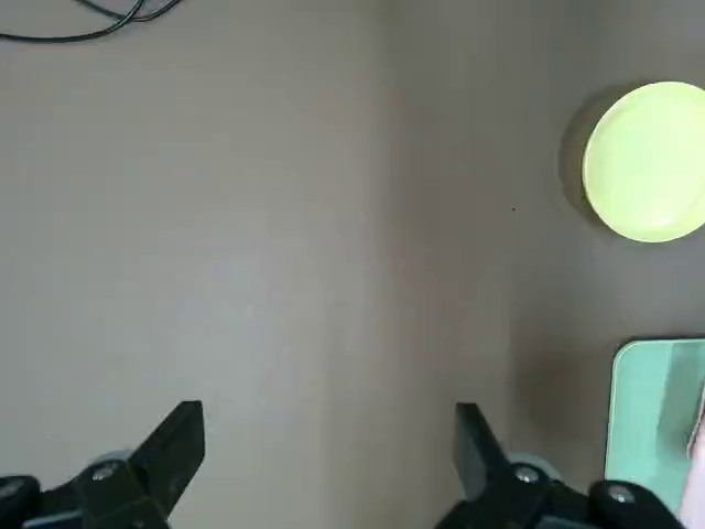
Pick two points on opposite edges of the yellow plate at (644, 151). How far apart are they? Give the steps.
Physical span: about 18.1 cm
Edge pixels: (643, 86), (643, 240)
Span in the image = 240 - 86 = 154 px
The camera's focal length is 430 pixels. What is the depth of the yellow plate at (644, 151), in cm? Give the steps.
Depth = focal length * physical span / span in the image = 430 * 18.1 / 154 = 50.5 cm
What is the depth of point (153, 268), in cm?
52.7
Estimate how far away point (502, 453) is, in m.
0.109
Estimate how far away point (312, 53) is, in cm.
49.5
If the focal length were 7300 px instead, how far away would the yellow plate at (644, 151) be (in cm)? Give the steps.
Depth = focal length * physical span / span in the image = 7300 * 18.1 / 154 = 858.0 cm
